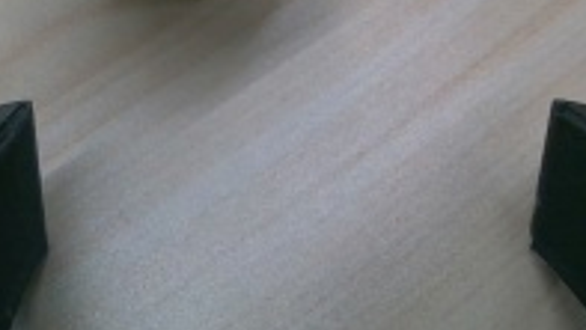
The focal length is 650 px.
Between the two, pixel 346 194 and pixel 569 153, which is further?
pixel 346 194

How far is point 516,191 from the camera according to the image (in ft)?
0.373

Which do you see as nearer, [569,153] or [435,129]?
[569,153]

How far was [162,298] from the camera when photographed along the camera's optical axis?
0.332ft

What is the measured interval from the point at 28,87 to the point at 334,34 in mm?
58

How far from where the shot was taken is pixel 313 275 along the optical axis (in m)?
0.105

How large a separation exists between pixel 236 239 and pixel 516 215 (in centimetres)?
4.6

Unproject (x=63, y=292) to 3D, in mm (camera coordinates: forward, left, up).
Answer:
(100, 36, -20)

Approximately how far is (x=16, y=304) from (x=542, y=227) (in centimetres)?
7.9

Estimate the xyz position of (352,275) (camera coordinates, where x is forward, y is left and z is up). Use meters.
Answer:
(0.106, -0.009, -0.017)

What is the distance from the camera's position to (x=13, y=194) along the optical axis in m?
0.080

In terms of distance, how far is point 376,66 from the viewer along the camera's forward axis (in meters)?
0.121

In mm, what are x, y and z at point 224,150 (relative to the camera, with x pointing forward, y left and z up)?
(112, 12, 3)

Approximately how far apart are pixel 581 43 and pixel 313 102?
53 mm

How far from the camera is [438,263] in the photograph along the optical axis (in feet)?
0.354

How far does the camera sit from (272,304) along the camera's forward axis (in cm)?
10.3

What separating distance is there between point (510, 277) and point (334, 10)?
57 millimetres

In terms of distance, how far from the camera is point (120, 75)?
0.115m

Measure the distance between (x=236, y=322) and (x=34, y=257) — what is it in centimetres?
3.2

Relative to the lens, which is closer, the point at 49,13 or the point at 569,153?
the point at 569,153

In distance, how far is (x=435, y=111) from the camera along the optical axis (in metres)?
0.118
